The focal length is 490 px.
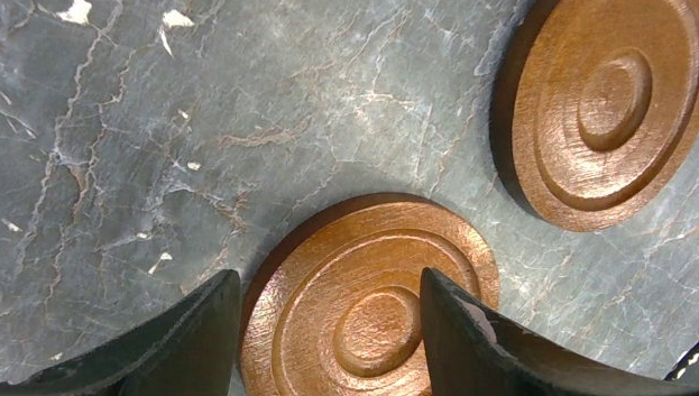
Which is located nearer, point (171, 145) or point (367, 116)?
point (171, 145)

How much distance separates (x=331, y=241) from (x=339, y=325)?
3.7 cm

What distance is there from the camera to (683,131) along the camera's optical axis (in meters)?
0.218

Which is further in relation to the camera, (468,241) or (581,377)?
(468,241)

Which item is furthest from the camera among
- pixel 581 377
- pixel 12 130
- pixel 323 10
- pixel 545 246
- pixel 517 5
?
pixel 545 246

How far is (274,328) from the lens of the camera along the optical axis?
6.59 inches

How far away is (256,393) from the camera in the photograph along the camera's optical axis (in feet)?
0.563

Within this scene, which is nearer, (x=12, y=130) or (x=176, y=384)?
(x=176, y=384)

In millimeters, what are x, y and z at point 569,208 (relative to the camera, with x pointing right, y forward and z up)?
(91, 203, -4)

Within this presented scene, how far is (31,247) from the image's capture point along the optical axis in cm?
13.8

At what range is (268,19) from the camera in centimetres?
14.6

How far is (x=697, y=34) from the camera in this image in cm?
20.3

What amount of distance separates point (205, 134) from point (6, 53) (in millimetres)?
54

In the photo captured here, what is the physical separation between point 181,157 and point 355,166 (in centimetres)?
5.9

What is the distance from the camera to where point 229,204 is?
0.158 metres

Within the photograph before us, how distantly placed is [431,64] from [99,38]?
0.105 meters

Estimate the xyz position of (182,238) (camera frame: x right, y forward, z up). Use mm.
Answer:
(-54, 155, -13)

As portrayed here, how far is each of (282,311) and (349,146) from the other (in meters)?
0.062

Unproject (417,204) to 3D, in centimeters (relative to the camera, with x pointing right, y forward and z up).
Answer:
(2.4, 17.6, -0.3)

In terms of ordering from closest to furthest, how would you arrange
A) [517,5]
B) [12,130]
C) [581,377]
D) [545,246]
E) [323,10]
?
[581,377]
[12,130]
[323,10]
[517,5]
[545,246]

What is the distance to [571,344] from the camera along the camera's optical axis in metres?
0.252

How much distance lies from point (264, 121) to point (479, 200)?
0.311 ft

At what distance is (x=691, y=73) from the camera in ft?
0.688
